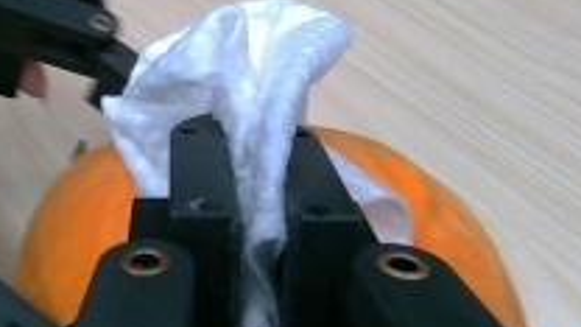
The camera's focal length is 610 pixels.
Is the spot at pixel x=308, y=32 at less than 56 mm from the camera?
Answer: No
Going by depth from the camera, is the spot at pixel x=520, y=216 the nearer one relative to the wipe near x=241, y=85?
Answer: No
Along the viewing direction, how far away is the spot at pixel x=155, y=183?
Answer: The spot at pixel x=155, y=183 sits about 10 cm away.
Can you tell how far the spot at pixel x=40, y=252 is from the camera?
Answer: 11 cm.
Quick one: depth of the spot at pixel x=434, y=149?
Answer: It's about 29 cm away.
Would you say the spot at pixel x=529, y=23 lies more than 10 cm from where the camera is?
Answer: Yes
